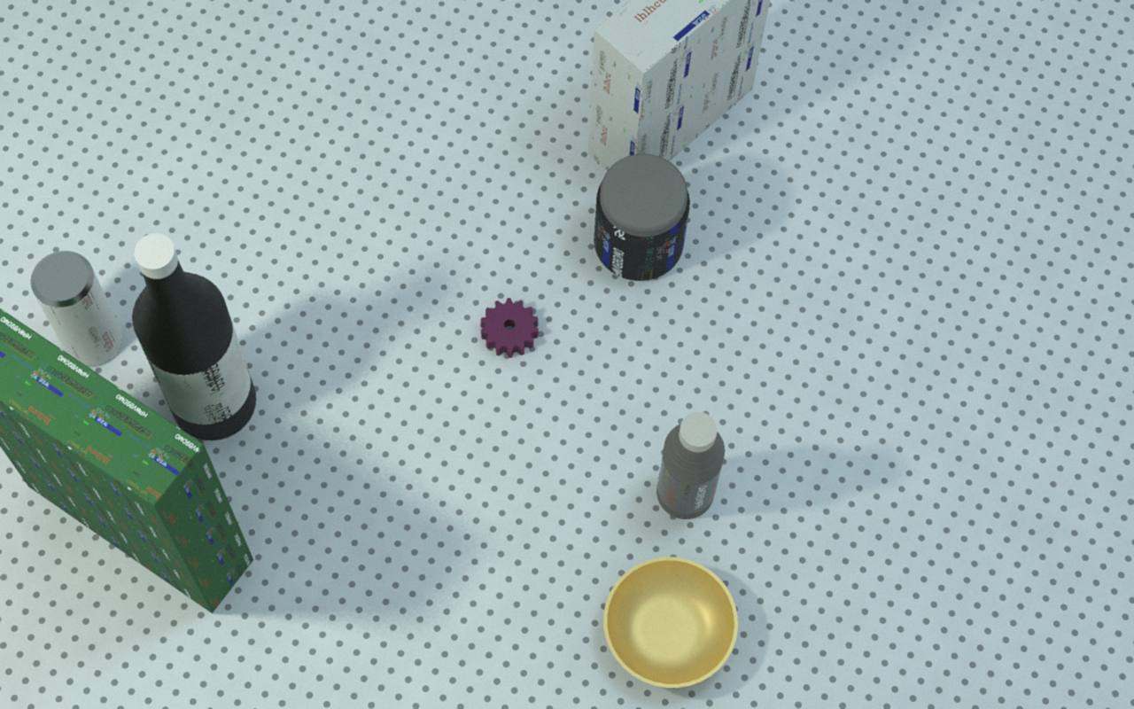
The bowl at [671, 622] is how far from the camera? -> 168 cm.
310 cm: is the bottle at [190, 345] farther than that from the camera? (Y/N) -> N.
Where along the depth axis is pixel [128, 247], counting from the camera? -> 182 cm.
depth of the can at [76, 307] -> 166 cm.
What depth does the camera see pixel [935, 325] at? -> 180 cm.
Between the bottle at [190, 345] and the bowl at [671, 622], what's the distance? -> 47 cm.
